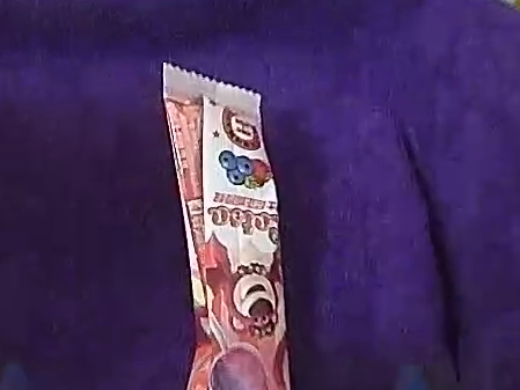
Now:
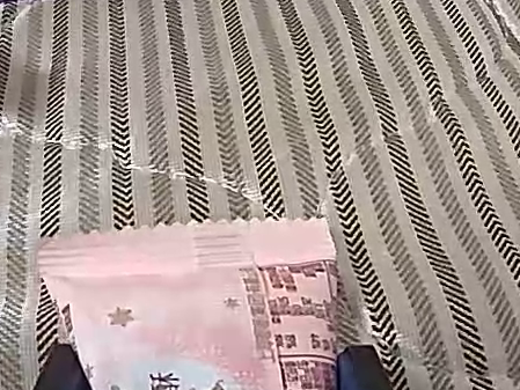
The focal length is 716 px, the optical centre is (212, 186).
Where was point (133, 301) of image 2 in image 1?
out of view
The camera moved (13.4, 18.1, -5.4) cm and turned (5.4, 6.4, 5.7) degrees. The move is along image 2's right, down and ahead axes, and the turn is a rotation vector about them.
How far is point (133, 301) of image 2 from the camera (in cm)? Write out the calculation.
Match in image 1: out of view, so can't triangulate
Estimated depth: about 11.4 cm
